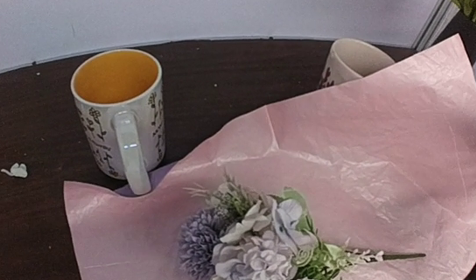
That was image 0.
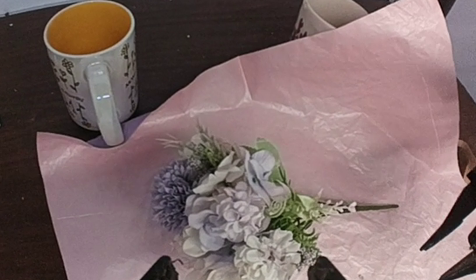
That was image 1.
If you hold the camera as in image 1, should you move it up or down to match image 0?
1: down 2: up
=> 2
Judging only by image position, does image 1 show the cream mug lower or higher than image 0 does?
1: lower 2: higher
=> 2
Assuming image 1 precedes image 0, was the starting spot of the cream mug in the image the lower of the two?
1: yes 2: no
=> 2
